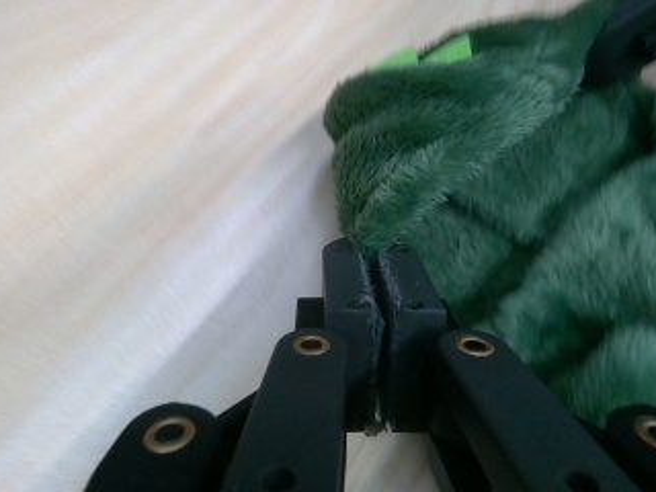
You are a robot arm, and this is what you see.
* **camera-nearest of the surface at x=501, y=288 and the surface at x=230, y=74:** The surface at x=501, y=288.
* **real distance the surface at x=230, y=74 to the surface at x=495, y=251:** 5 in.
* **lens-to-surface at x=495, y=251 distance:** 5 in.
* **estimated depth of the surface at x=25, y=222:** 6 in.
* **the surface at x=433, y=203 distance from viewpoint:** 4 in.
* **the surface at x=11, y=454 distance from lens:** 4 in.
